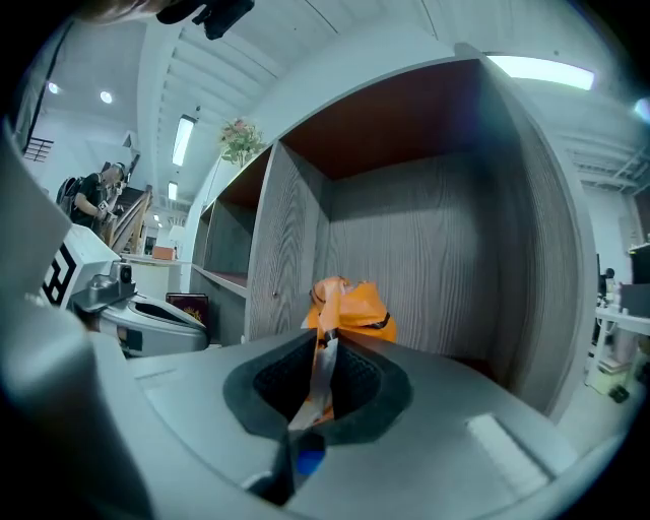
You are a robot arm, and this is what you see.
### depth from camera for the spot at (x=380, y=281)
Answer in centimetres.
20.2 centimetres

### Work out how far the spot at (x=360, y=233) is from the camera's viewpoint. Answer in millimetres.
231 millimetres

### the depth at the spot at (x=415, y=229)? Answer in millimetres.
182 millimetres

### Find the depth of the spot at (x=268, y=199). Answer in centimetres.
17.5 centimetres

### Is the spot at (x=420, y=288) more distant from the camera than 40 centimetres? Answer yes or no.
no

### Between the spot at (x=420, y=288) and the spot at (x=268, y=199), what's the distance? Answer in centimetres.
21.7 centimetres

